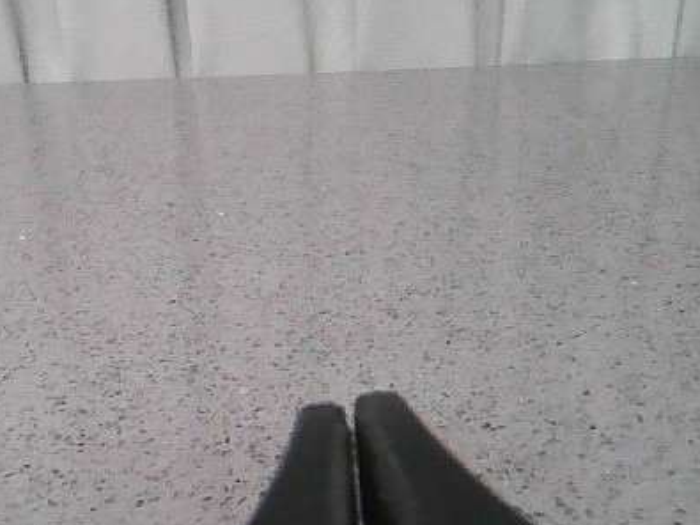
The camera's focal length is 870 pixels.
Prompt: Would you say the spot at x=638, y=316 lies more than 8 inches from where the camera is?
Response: yes

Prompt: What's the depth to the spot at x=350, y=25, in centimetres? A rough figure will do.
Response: 71 centimetres

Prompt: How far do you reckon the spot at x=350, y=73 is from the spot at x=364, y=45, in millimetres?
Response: 26 millimetres

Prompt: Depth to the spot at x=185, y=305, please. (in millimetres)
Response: 359 millimetres

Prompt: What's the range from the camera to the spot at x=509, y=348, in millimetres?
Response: 324 millimetres

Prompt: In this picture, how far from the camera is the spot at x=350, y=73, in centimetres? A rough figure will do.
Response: 71 centimetres

